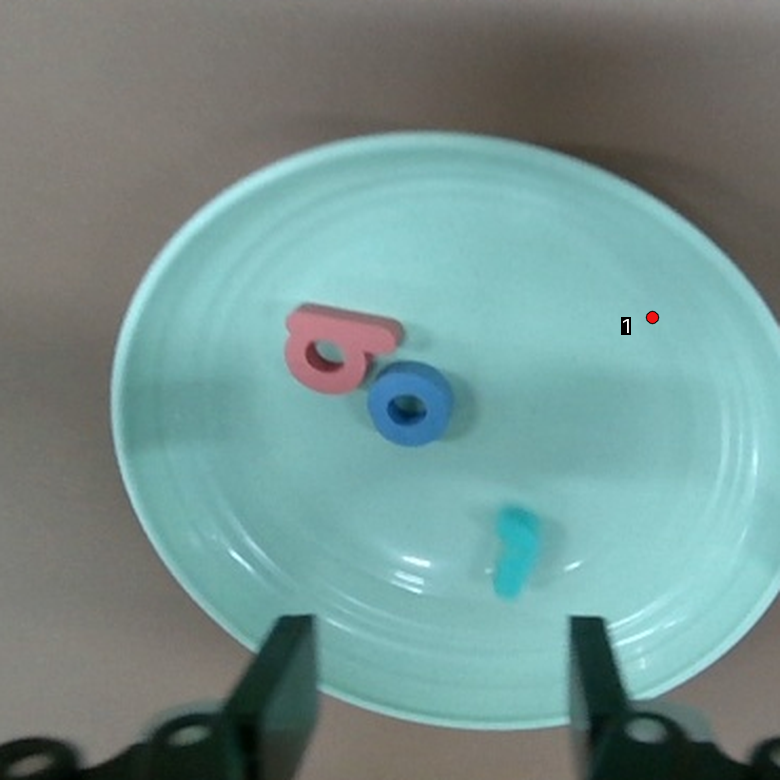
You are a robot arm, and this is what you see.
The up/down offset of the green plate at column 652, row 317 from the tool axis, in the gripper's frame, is 6.5 centimeters up.
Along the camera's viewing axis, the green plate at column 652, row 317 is 22.2 centimeters out.
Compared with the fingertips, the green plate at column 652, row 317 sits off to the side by 5.4 centimeters right.
